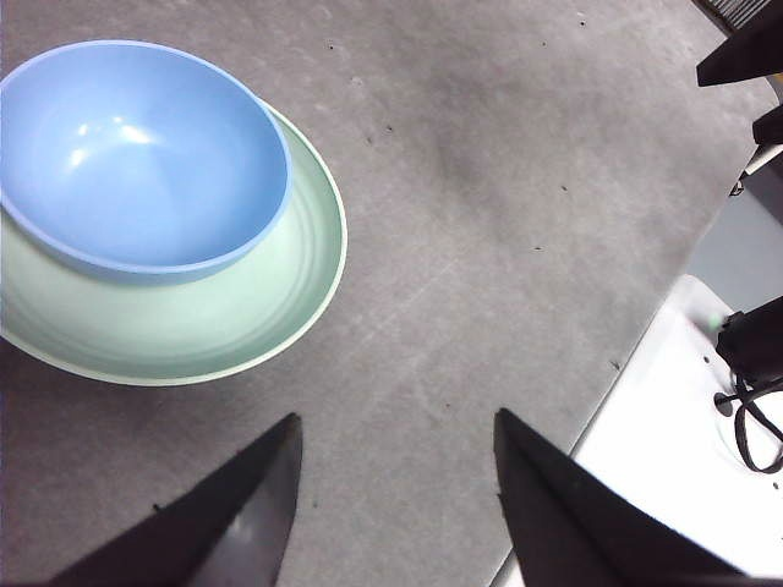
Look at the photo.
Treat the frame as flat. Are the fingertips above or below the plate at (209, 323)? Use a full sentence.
The fingertips appear below the plate at (209, 323) in the frame.
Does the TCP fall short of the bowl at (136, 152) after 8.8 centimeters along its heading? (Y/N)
Y
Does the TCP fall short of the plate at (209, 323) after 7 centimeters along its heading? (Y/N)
Y
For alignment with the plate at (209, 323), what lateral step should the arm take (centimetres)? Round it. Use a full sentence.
I need to move sideways to line up with the plate at (209, 323), and the move is 10 centimeters left.
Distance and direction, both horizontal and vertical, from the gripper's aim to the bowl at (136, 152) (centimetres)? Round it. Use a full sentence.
To line the gripper up with the bowl at (136, 152), it should move 14 centimeters left and 4 centimeters up.
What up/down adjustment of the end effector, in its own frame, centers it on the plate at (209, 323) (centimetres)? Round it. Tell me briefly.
Shift 4 centimeters down.
